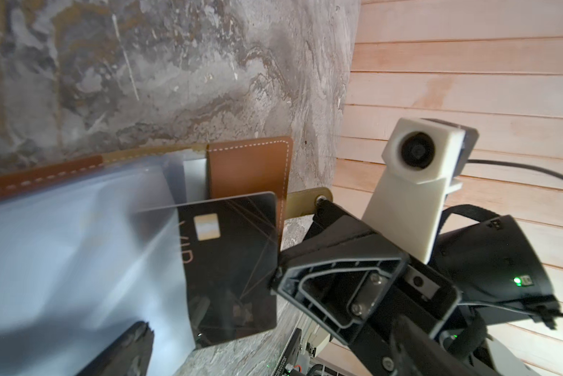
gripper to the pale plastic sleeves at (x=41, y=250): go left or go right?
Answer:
left
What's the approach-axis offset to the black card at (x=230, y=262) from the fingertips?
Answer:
around 2.4 centimetres
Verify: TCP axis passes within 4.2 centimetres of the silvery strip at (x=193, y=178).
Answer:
no
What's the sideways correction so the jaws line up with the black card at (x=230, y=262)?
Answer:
1.6 centimetres to the left
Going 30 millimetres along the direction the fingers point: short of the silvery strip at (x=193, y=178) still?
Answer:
yes
